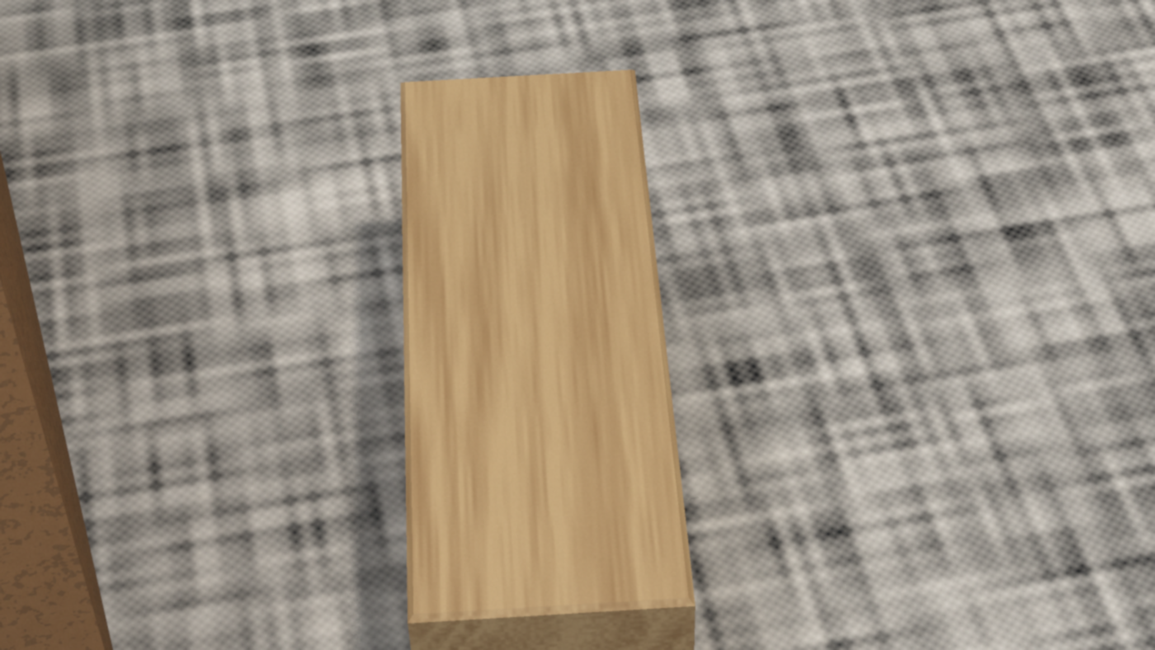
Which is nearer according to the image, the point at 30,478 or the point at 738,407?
the point at 30,478

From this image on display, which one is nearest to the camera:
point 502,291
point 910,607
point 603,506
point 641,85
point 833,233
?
point 603,506

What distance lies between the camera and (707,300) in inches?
25.38

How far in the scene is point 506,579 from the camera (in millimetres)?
486

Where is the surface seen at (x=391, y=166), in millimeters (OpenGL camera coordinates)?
(-52, 44, -682)

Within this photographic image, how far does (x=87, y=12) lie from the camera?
2.398ft

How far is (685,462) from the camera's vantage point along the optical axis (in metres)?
0.607

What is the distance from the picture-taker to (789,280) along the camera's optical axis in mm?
649

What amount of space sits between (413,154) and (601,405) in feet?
0.294

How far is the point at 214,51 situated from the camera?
2.354 feet

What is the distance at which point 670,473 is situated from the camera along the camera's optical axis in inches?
19.82

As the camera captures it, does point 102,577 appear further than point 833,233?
No

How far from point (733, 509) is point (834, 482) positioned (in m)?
0.027

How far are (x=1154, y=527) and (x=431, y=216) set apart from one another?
191 mm

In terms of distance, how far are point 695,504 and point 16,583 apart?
18.5 centimetres

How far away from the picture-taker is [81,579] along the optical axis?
48.0cm

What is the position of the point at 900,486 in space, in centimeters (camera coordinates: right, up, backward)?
(8.0, -4.0, -60.1)
